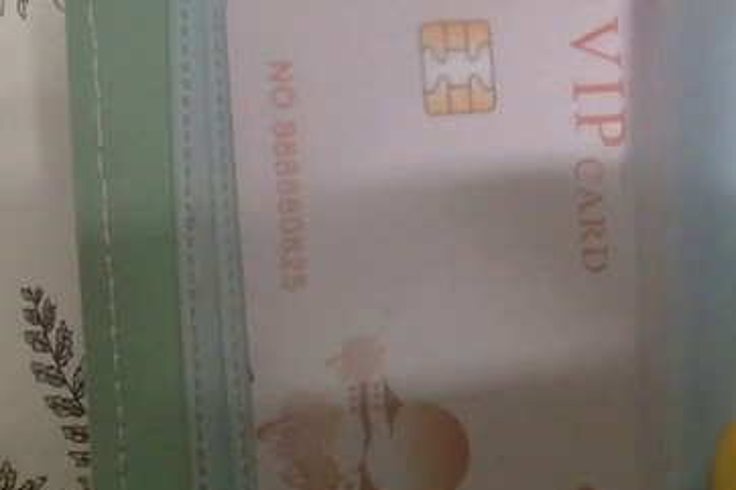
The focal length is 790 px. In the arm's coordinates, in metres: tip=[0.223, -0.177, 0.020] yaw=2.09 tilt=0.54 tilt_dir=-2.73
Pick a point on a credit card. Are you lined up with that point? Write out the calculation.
Credit card: pixel (417, 285)
Where the gripper would land: (379, 453)
Offset right in the picture: about 0.005 m
Offset up in the picture: about 0.019 m
Picture right, in the arm's axes = (cos(yaw), sin(yaw)) = (cos(2.09), sin(2.09)) = (-0.496, 0.868)
Picture up, in the arm's axes = (-sin(yaw), cos(yaw)) = (-0.868, -0.496)
Move = offset right * picture right + offset up * picture up = 0.005 * (-0.496, 0.868) + 0.019 * (-0.868, -0.496) = (-0.019, -0.005) m
New position = tip + move = (0.223, -0.177) + (-0.019, -0.005) = (0.204, -0.182) m
Distance to move = sqrt((-0.019)^2 + (-0.005)^2) = 0.01965 m
Lined up (within 0.02 m)? 0.01965 < 0.02, so yes
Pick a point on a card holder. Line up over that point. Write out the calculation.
Card holder: pixel (125, 285)
Where the gripper would land: (379, 453)
Offset right in the picture: about -0.030 m
Offset up in the picture: about 0.020 m
Picture right, in the arm's axes = (cos(yaw), sin(yaw)) = (cos(2.09), sin(2.09)) = (-0.496, 0.868)
Picture up, in the arm's axes = (-sin(yaw), cos(yaw)) = (-0.868, -0.496)
Move = offset right * picture right + offset up * picture up = -0.030 * (-0.496, 0.868) + 0.020 * (-0.868, -0.496) = (-0.002, -0.036) m
New position = tip + move = (0.223, -0.177) + (-0.002, -0.036) = (0.221, -0.213) m
Distance to move = sqrt((-0.002)^2 + (-0.036)^2) = 0.036 m
Already lined up (within 0.02 m)? 0.036 >= 0.02, so no
